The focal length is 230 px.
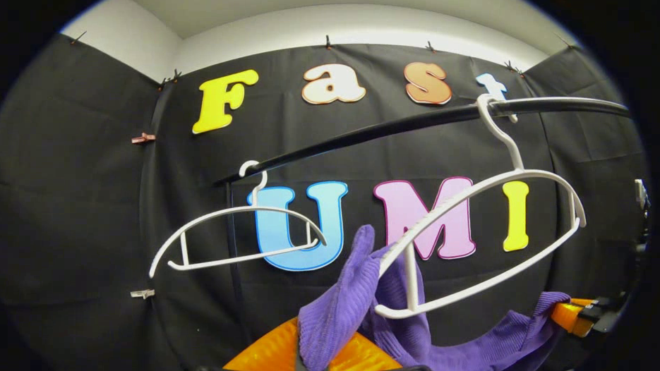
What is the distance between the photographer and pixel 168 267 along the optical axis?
68.6 cm

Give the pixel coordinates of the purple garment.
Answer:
[355,306]

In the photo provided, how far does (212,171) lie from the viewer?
757 mm

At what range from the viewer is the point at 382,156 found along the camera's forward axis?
0.739 meters

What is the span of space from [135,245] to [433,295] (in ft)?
3.787

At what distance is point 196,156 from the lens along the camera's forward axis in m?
0.768

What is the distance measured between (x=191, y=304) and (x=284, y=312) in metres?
0.412

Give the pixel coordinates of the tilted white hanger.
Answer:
[482, 235]

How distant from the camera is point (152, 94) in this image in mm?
790

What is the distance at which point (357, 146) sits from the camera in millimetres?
748

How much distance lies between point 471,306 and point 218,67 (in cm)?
155.2

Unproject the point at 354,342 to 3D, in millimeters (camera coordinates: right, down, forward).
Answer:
(15, 91, 90)

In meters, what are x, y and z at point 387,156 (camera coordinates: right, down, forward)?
(0.192, -0.111, 0.738)

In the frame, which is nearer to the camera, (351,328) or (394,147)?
(351,328)

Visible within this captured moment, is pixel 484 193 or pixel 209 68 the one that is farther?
pixel 209 68

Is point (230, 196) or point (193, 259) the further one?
point (193, 259)

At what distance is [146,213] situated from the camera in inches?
27.12

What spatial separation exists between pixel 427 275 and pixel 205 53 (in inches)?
74.19

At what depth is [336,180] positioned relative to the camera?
0.732m
